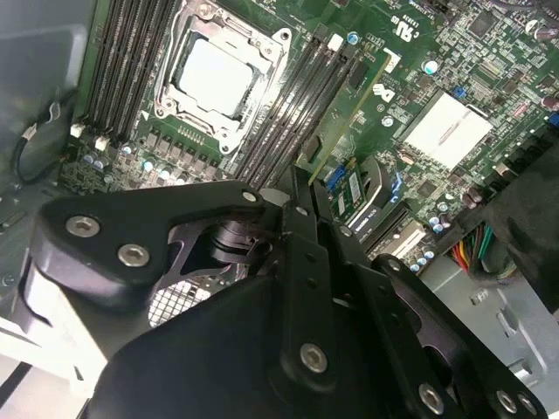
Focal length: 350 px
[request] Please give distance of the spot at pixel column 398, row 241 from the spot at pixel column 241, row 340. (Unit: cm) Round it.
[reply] ~25 centimetres
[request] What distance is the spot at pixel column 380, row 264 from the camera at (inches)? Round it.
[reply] About 5 inches from the camera.
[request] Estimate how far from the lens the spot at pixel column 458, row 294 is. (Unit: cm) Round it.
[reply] 27 centimetres, roughly.
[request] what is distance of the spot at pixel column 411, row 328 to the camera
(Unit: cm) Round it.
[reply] 8 centimetres.
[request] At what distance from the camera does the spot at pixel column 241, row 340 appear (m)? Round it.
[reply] It's about 0.07 metres away.
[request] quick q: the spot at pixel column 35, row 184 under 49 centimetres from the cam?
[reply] Yes
